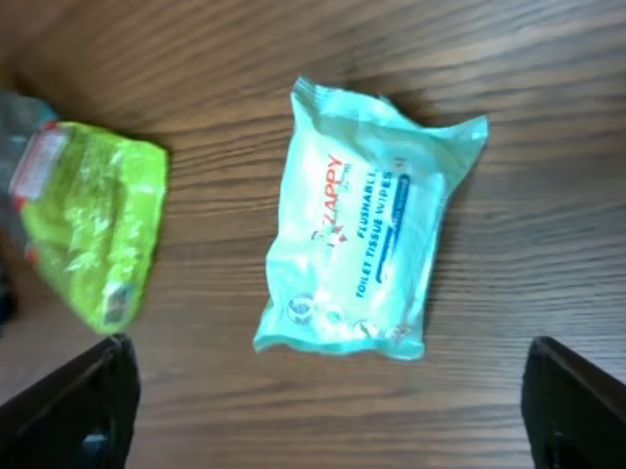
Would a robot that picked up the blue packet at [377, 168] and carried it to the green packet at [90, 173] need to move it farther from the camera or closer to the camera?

farther

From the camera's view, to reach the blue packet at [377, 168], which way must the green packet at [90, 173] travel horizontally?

right

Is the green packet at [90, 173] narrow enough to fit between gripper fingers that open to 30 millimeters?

no

